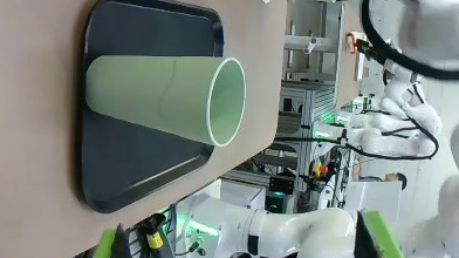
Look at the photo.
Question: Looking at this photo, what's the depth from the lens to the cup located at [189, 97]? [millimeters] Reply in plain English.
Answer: In camera coordinates, the cup located at [189, 97] has a depth of 373 mm.

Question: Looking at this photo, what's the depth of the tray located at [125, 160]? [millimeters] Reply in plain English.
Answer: In camera coordinates, the tray located at [125, 160] has a depth of 522 mm.

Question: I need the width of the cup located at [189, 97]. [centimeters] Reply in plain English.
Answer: For the cup located at [189, 97], the width is 7.1 cm.

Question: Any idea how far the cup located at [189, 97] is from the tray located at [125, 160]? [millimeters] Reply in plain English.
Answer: A straight line from the cup located at [189, 97] to the tray located at [125, 160] would be 202 mm long.

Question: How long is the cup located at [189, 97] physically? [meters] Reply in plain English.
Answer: The estimate for the length of the cup located at [189, 97] is 0.170 m.

